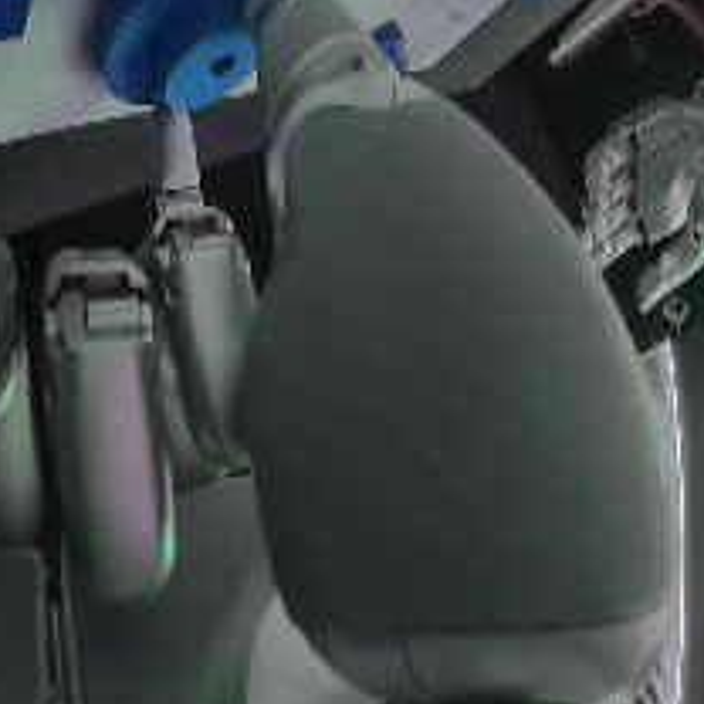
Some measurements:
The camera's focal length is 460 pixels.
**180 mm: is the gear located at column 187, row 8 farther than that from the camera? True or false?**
False

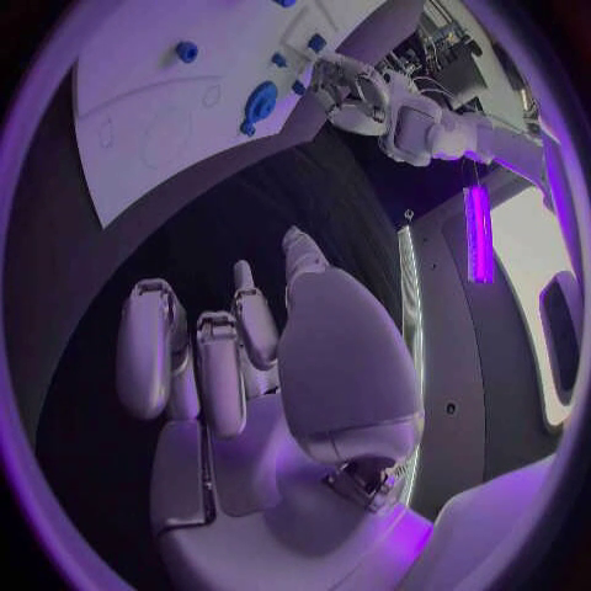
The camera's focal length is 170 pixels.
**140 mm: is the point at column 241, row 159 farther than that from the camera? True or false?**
True

